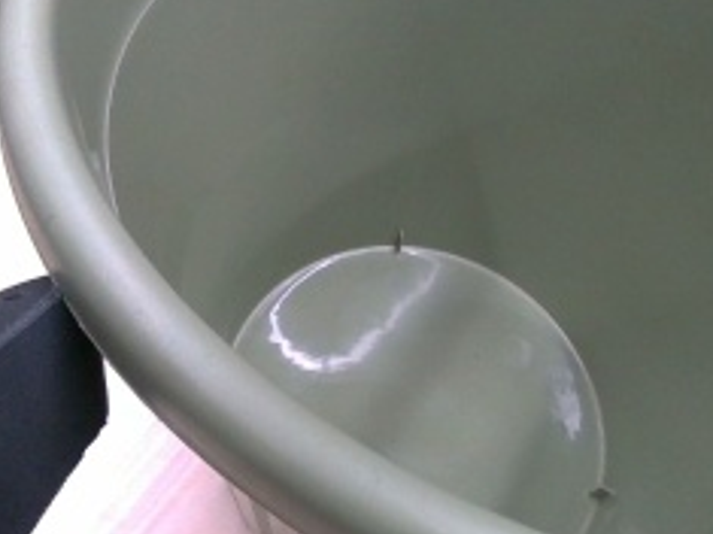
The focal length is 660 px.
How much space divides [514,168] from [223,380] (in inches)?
6.53

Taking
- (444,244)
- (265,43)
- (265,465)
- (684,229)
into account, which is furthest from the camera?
(444,244)

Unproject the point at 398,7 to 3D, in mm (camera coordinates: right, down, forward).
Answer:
(12, -76, 189)

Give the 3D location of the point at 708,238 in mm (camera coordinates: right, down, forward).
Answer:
(104, -9, 192)

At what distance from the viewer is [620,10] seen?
190 millimetres

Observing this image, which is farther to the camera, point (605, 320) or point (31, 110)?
point (605, 320)

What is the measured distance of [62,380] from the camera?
0.254 ft

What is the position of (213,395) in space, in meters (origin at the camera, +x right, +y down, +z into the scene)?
(-0.014, 0.013, 0.067)

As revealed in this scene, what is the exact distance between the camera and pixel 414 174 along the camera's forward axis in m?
0.215

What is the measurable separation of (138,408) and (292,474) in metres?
0.222

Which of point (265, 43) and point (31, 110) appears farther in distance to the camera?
point (265, 43)

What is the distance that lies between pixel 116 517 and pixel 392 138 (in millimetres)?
170

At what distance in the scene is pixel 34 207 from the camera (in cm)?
8.0

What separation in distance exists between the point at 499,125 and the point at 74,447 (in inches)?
6.53

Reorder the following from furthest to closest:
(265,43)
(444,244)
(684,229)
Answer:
1. (444,244)
2. (684,229)
3. (265,43)

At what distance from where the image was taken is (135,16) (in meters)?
0.135

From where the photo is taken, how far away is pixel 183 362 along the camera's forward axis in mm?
69

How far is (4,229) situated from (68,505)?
0.448 ft

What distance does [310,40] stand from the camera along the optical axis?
183 millimetres

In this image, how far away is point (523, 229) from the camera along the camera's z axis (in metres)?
0.220

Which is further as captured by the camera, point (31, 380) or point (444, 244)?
point (444, 244)

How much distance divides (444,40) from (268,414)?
159mm

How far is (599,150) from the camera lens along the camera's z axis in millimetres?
205
